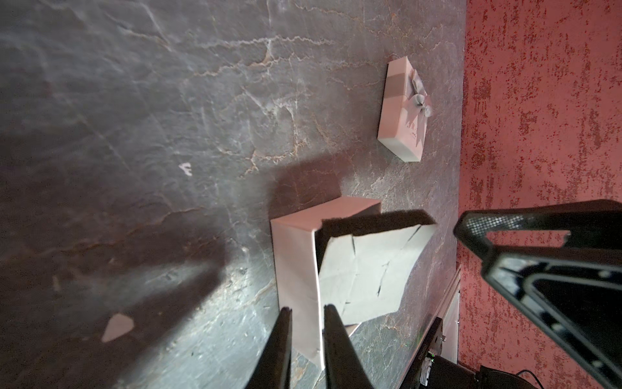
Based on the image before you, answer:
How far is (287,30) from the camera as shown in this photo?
12.7 cm

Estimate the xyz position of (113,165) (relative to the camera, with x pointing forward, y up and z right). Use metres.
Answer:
(0.076, 0.009, -0.068)

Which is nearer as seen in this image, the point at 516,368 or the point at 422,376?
the point at 422,376

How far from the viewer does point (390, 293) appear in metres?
0.140

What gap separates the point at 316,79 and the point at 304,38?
0.075 ft

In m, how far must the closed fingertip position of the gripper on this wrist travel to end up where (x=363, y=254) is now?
0.038

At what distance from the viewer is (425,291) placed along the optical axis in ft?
1.178

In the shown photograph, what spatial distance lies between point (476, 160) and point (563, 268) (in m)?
0.526

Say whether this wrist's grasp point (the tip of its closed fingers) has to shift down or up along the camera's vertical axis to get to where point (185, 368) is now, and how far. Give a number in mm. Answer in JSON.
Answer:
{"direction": "down", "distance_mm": 22}

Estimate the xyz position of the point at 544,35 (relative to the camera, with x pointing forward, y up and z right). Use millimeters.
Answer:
(412, 279, 444)

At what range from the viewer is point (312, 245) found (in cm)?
10.2

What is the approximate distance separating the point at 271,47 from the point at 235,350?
0.502 ft

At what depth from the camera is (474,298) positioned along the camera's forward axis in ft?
1.839

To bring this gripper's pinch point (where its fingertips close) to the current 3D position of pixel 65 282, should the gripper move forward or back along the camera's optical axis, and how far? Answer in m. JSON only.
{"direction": "back", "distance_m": 0.026}

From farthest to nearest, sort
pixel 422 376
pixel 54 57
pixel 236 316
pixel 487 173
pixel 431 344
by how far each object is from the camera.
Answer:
pixel 487 173, pixel 431 344, pixel 422 376, pixel 236 316, pixel 54 57

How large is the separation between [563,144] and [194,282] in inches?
25.03

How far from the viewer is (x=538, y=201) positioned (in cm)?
45.0

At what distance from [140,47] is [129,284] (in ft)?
0.267

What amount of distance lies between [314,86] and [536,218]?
0.469 ft

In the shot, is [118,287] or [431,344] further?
[431,344]

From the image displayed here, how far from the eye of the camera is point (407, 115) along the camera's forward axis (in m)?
0.209

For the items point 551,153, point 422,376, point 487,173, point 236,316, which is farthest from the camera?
point 487,173

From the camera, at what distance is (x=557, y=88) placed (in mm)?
410

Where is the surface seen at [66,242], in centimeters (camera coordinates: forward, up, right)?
(6.9, -1.5, -7.7)

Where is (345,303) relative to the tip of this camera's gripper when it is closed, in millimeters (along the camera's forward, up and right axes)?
(30, -9, 21)

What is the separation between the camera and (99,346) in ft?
0.250

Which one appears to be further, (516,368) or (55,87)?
(516,368)
